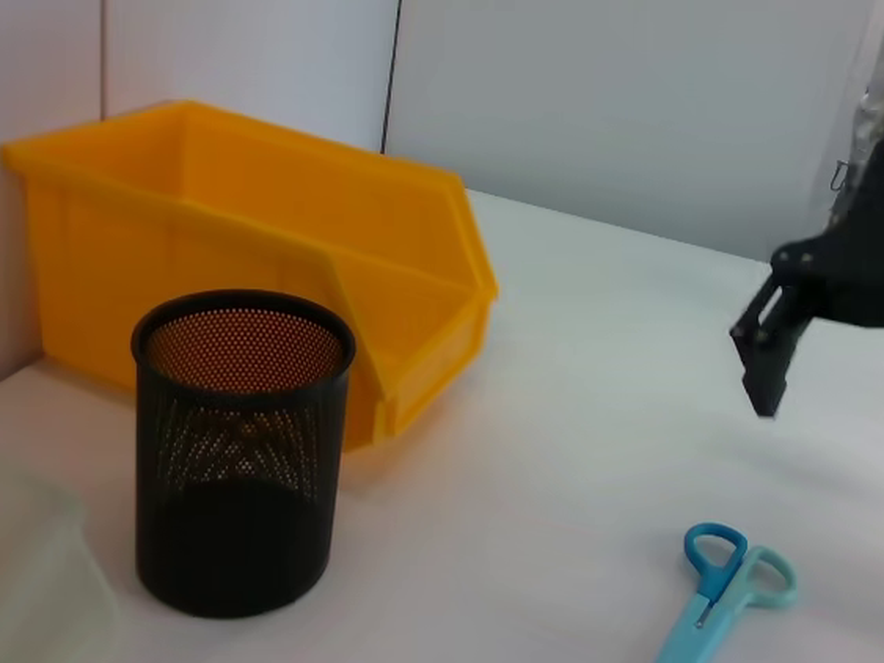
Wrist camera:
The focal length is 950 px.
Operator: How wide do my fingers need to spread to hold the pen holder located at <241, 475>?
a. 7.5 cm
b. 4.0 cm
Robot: a. 7.5 cm
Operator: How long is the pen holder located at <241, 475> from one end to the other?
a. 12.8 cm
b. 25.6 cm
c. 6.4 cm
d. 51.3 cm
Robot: a. 12.8 cm
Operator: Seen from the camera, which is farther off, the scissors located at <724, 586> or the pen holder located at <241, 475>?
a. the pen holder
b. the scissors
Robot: b. the scissors
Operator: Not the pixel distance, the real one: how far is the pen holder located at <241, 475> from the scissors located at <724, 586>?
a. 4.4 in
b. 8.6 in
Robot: b. 8.6 in
